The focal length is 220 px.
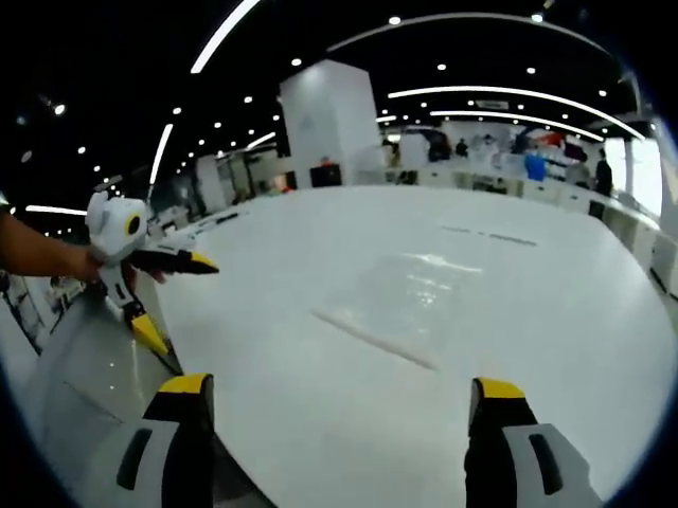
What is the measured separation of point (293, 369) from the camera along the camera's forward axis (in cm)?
21.2

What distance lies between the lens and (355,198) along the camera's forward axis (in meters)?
0.80

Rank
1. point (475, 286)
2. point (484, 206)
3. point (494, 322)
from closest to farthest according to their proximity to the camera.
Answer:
1. point (494, 322)
2. point (475, 286)
3. point (484, 206)

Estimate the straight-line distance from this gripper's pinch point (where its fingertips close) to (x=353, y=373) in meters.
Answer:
0.09

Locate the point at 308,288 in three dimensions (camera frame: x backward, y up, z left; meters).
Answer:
(-0.339, -0.040, 0.049)

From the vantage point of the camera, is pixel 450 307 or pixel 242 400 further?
pixel 450 307

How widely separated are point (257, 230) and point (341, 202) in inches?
12.07

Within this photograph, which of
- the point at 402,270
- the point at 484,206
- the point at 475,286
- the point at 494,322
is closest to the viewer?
the point at 494,322

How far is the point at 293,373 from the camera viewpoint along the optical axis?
209mm

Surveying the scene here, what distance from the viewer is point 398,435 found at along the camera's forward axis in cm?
13.9

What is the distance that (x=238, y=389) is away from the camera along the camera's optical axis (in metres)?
0.19

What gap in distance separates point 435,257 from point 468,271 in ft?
0.22

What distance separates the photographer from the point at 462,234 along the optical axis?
17.71 inches

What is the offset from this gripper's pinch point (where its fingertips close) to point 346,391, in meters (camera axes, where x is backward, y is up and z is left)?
(-0.058, -0.066, 0.005)

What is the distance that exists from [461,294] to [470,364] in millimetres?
119

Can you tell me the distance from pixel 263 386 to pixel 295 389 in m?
0.04

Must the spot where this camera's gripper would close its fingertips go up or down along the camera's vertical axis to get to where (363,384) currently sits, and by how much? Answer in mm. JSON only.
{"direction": "down", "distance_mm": 62}

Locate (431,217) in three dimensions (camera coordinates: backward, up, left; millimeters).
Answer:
(-558, 122, -246)

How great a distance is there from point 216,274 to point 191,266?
0.582ft

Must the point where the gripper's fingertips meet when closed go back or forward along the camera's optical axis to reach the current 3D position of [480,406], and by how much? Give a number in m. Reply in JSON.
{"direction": "back", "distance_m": 0.064}

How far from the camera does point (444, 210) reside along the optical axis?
60.8cm

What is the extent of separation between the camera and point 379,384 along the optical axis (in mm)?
188

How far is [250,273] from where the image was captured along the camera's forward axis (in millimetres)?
398

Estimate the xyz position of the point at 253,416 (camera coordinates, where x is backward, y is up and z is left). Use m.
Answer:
(-0.163, -0.146, 0.082)

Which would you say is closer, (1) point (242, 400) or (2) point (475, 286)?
(1) point (242, 400)

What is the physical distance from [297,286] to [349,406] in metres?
0.21

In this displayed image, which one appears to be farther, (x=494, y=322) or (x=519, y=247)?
(x=519, y=247)
